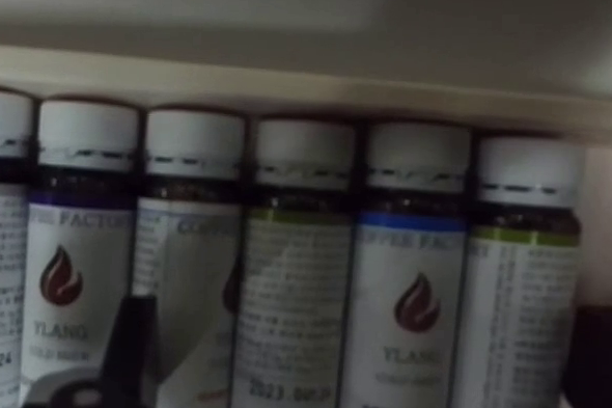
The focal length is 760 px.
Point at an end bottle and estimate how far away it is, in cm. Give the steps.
Position in the image: (516, 344)
Opposite edges: (461, 309), (573, 321)
Size in pixels = √((573 − 461)² + (321 − 309)²) = 113 px
Real size ≈ 2.2 cm
Distance = focal length × real size / size in pixels = 760 × 2.2 / 113 = 14.8 cm
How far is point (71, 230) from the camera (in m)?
0.158
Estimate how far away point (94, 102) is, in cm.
16.0
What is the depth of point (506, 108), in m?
0.150
